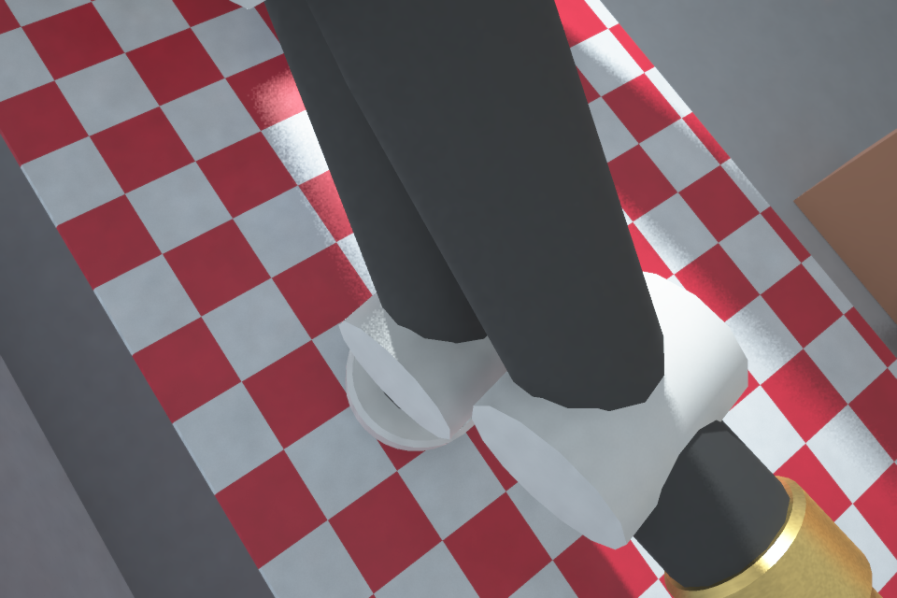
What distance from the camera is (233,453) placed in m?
0.418

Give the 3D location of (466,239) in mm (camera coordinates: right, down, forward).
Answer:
(5, -17, 181)

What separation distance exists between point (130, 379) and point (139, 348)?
67.6cm

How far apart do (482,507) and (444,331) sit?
21.5 cm

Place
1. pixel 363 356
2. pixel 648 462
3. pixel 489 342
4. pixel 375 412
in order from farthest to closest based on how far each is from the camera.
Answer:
pixel 375 412, pixel 363 356, pixel 489 342, pixel 648 462

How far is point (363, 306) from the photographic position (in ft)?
0.962

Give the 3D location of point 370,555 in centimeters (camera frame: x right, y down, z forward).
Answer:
(-5.1, 16.9, 41.4)

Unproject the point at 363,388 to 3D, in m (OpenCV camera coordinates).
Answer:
(-0.056, 0.059, 0.412)

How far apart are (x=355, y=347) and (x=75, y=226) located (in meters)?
0.268

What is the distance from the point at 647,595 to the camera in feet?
1.434

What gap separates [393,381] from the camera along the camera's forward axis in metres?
0.302

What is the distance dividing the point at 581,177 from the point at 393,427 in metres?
0.271

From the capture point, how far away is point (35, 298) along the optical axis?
1.036 metres

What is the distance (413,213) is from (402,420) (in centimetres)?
23.0

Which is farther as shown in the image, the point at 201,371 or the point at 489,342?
the point at 201,371

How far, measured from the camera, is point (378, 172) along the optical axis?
19.4cm

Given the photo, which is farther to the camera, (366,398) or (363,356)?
(366,398)

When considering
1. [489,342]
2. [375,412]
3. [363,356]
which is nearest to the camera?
[489,342]

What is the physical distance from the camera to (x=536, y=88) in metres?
0.155

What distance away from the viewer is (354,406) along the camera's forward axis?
411mm

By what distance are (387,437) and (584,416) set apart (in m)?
0.215

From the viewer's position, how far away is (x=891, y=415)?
516 mm

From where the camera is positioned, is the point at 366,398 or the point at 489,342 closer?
the point at 489,342
